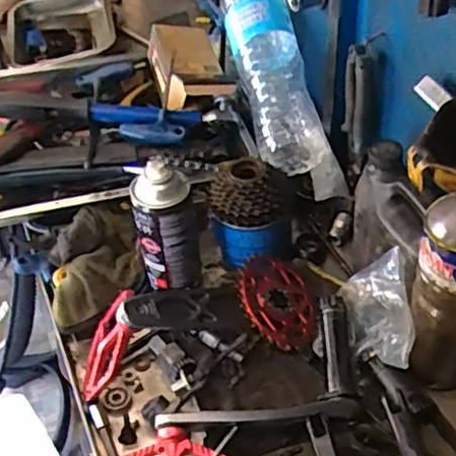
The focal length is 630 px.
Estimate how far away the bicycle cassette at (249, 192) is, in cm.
73.3
